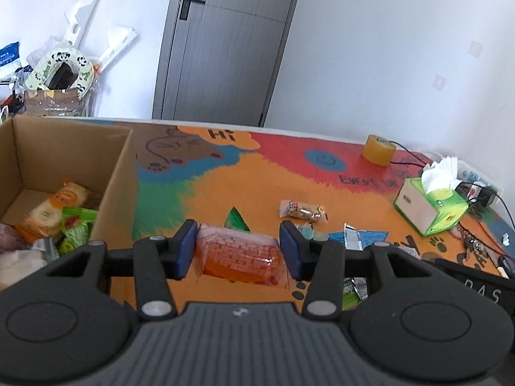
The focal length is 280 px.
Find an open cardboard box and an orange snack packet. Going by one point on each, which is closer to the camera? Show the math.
Open cardboard box: at (121, 179), depth ≈ 20.3 cm
Orange snack packet: at (240, 254), depth ≈ 12.3 cm
Depths: 12.3 < 20.3
Answer: orange snack packet
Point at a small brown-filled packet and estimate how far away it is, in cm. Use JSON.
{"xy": [302, 209], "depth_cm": 35.2}
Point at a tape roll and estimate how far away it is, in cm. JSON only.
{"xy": [378, 149], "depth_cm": 58.2}
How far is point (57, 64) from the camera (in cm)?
121.6
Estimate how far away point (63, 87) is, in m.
1.352
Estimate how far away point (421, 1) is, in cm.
78.5
